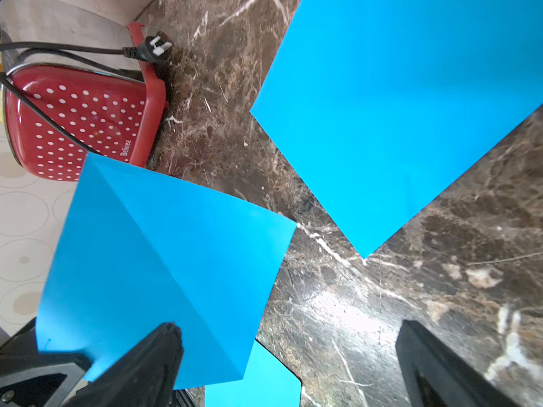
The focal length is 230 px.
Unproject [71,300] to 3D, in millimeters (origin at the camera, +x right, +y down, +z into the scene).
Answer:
(-139, 63, 174)

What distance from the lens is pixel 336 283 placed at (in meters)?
0.204

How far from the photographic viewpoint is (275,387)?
276 millimetres

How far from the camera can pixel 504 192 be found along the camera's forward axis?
0.120 m

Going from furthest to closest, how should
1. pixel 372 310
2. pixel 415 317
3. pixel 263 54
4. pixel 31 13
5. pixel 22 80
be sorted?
pixel 31 13 → pixel 22 80 → pixel 263 54 → pixel 372 310 → pixel 415 317

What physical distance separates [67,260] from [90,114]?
297mm

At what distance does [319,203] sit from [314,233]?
2.8 cm

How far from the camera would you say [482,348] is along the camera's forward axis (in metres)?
0.132

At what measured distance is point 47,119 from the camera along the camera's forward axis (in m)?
0.337

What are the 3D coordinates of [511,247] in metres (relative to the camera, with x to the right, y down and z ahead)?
(0.134, 0.023, 0.120)

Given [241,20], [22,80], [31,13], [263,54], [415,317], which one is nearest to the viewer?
[415,317]

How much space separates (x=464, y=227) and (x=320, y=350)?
0.542ft

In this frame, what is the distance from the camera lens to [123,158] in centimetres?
47.3

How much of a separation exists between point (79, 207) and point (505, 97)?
0.860ft

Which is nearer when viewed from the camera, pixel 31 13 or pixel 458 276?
pixel 458 276

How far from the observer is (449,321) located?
0.143 meters

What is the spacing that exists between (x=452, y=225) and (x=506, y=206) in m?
0.028

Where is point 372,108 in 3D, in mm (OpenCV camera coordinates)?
(77, -67, 170)

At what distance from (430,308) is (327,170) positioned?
0.123 meters

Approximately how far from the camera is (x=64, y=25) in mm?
356

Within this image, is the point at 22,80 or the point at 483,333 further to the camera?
the point at 22,80

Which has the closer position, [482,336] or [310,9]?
[482,336]

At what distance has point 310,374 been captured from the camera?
235 millimetres
